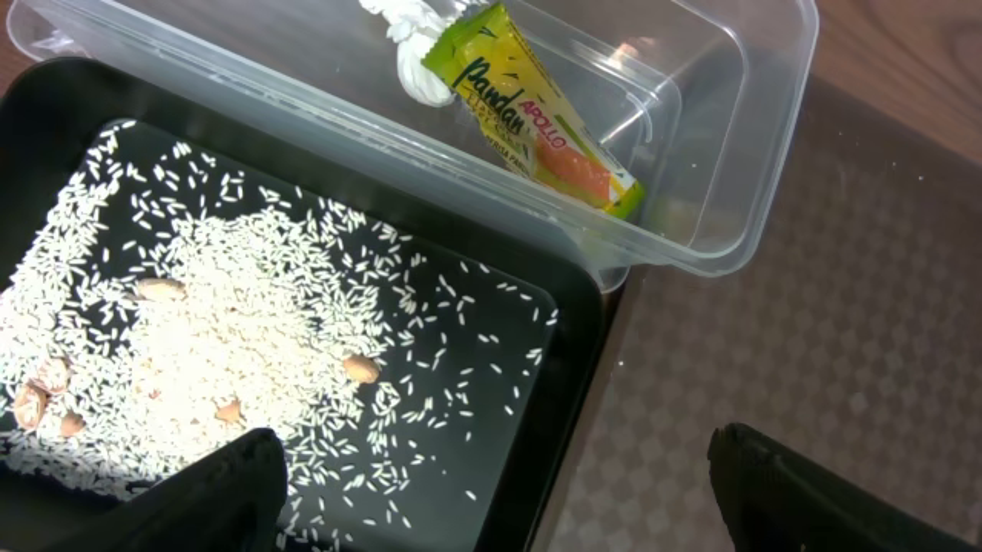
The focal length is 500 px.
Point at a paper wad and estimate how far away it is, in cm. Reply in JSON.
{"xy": [407, 32], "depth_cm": 25.2}
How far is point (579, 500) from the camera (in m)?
0.27
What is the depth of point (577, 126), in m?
0.26
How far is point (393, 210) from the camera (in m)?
0.25
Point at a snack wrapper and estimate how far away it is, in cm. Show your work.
Position in the image: (537, 114)
Endpoints: (498, 151), (567, 99)
Span in the image = sqrt((567 - 498)^2 + (151 - 99)^2) = 86 px
Physical span ≈ 4.4 cm
Distance = focal length * physical span / span in the image = 500 * 4.4 / 86 = 25.6 cm
